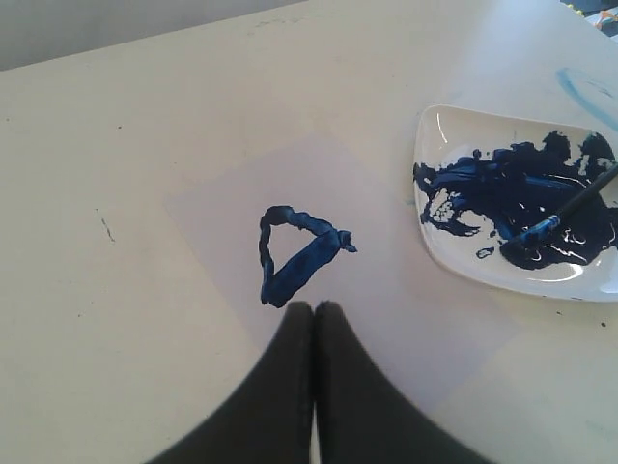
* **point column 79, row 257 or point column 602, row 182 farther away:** point column 602, row 182
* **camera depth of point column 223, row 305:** 42 centimeters
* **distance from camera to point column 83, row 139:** 51 centimeters
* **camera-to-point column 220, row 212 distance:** 47 centimeters
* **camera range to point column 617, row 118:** 63 centimeters
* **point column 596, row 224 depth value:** 51 centimeters
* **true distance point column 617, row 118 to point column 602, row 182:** 15 centimeters
